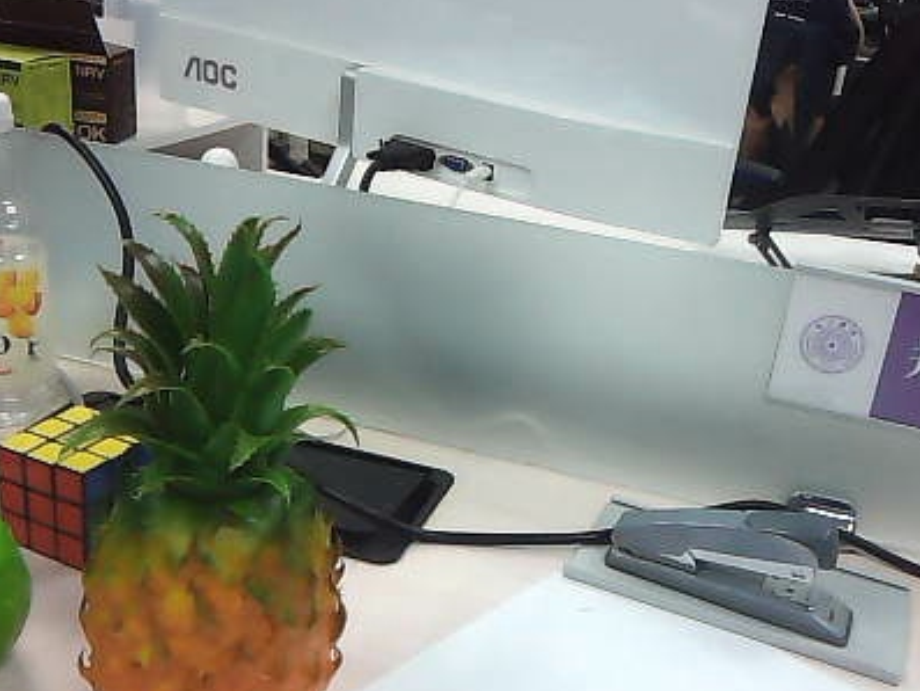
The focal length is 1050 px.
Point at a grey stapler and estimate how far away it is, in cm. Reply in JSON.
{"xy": [751, 562], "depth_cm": 55.9}
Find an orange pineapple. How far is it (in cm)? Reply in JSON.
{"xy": [212, 615], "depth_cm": 37.9}
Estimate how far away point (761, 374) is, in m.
0.633
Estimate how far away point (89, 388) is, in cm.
72.5
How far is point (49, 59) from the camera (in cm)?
95.2
